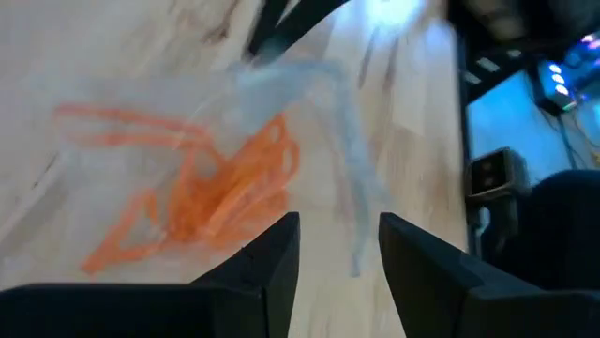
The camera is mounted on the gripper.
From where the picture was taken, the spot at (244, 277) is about six centimetres away.
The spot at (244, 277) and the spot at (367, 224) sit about nineteen centimetres from each other.
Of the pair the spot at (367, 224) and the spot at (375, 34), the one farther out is the spot at (375, 34).
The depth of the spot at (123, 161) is eighteen centimetres.
